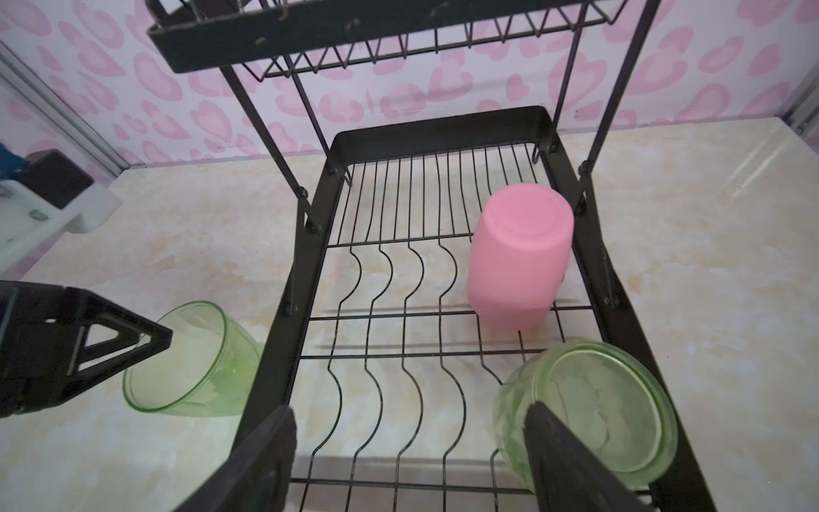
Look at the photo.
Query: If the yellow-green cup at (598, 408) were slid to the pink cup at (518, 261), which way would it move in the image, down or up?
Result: Up
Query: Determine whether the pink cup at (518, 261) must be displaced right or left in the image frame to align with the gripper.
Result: Left
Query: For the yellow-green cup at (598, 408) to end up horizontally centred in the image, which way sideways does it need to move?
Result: Left
